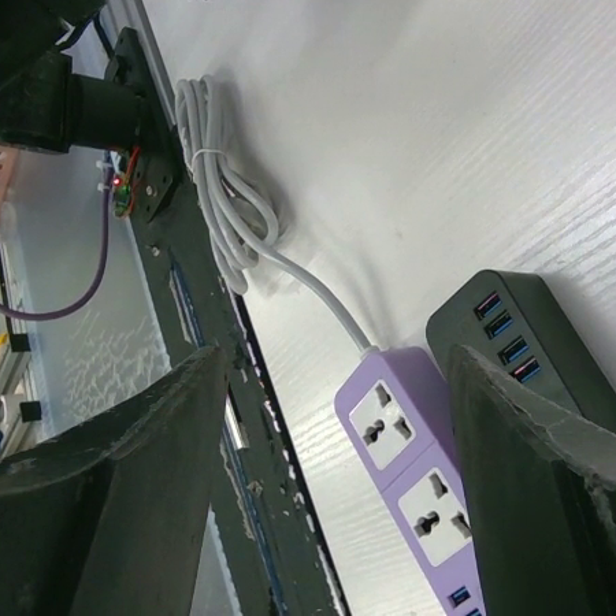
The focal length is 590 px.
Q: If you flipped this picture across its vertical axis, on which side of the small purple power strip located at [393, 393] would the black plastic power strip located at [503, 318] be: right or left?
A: left
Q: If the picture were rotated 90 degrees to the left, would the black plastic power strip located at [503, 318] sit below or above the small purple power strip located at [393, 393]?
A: above
